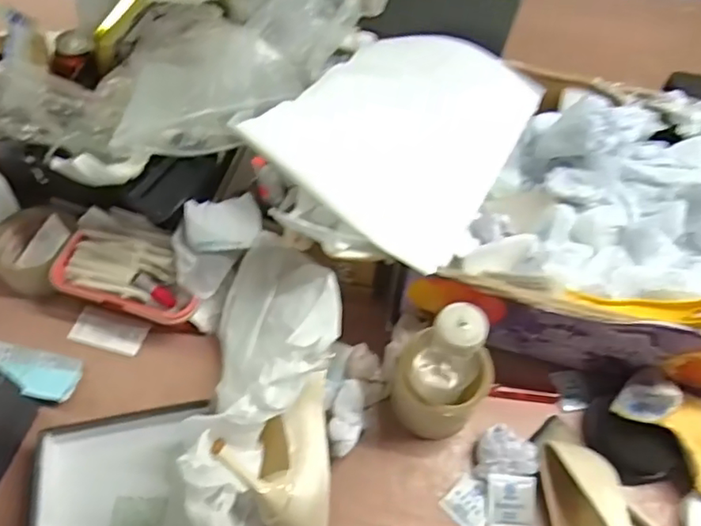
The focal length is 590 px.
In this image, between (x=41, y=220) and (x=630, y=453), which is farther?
(x=41, y=220)

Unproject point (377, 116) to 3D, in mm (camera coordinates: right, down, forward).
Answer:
(30, -167, 675)

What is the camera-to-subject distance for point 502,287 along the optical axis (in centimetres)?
54.4

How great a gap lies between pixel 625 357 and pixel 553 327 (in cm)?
8.4

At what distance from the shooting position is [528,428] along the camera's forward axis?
62.3 cm

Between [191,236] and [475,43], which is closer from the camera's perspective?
[191,236]

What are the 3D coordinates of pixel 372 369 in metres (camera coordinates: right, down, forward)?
(0.023, 0.113, 0.627)

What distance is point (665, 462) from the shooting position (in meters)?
0.575

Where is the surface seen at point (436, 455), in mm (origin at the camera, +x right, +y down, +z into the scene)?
(88, 197, 606)

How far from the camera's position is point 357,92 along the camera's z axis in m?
0.701

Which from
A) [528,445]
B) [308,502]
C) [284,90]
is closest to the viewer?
[308,502]

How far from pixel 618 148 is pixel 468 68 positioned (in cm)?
20.5

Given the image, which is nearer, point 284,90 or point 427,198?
point 427,198

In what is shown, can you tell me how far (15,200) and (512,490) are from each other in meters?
0.626

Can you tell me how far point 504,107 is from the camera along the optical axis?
0.701 m

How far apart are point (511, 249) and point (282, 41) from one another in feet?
1.184

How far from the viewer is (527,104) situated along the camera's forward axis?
2.289 feet

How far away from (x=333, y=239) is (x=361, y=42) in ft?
1.107

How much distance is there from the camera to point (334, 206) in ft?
1.878

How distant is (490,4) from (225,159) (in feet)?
1.213

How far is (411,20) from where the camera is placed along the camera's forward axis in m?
0.748

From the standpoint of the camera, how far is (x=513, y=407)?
628 millimetres

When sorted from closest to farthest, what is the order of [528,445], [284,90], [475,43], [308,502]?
[308,502] → [528,445] → [284,90] → [475,43]
